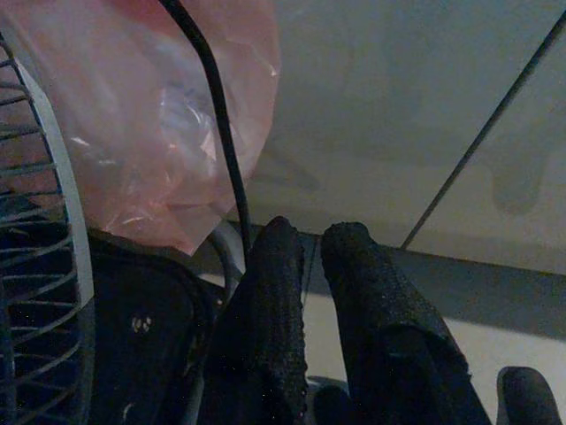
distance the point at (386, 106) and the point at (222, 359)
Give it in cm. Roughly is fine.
about 29 cm

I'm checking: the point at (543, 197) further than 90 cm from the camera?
nope

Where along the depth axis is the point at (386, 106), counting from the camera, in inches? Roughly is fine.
about 12 in

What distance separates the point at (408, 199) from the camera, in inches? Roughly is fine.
about 18 in

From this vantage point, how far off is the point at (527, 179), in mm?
about 360 mm

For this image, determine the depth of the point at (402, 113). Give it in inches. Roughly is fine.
about 12 in

